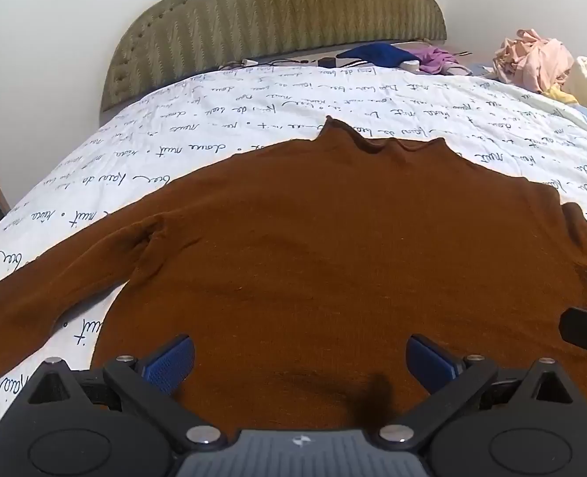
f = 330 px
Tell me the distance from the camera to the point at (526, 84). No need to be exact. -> 29 inches
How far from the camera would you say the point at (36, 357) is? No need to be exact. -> 7 inches
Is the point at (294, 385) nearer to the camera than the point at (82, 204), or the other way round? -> the point at (294, 385)
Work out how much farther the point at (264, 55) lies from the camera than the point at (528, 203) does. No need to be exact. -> 33 inches
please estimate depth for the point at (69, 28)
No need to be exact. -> 26 inches
